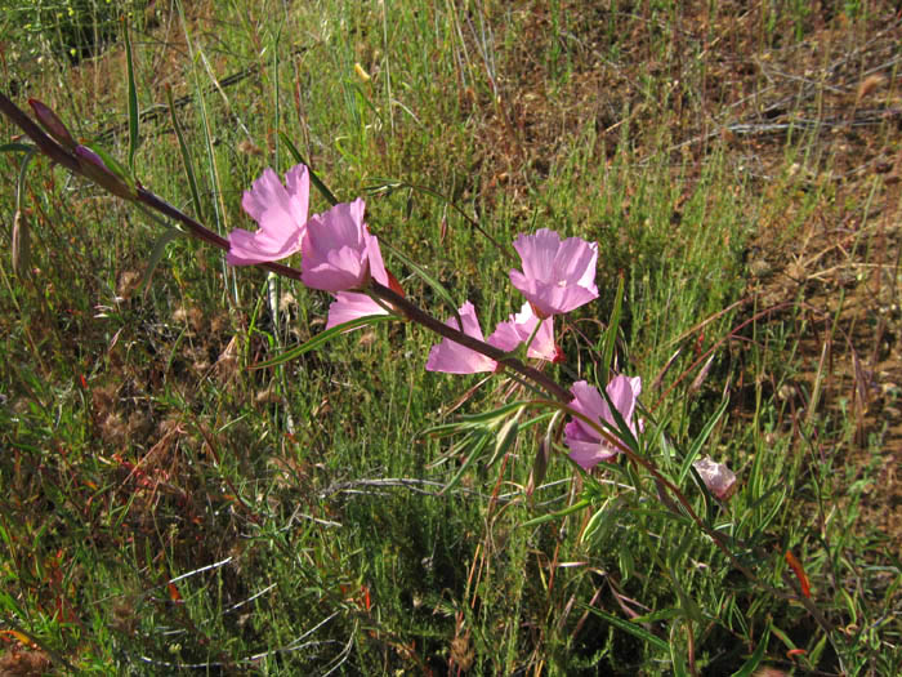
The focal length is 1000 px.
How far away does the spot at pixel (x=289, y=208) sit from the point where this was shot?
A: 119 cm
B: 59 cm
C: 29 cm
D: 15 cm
C
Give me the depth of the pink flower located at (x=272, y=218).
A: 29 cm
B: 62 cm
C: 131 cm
A
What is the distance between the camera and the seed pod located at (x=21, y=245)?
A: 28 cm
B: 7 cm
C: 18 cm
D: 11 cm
A
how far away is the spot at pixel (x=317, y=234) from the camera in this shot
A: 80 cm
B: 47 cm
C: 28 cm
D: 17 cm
C
